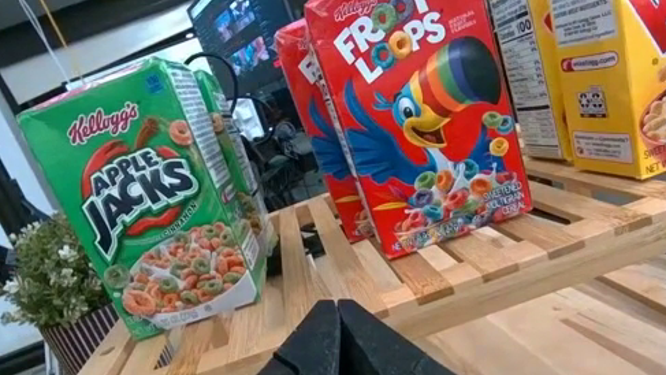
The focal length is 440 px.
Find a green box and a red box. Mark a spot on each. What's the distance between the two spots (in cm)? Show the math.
Green box: pixel (121, 138), depth: about 20.1 cm
Red box: pixel (404, 44), depth: about 19.0 cm
Gap across the image: about 13.2 cm
Depth gap = 20.1 - 19.0 = 1.1 cm
Total distance = sqrt(gap across the image^2 + depth gap^2) = sqrt(13.2^2 + 1.1^2) = 13.2 cm
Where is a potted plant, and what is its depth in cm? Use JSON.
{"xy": [54, 293], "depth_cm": 49.9}
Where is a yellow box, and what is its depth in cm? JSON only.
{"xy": [640, 41], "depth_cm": 18.2}
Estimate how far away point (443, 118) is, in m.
0.198
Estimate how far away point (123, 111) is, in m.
0.197
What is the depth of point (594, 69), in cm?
19.9
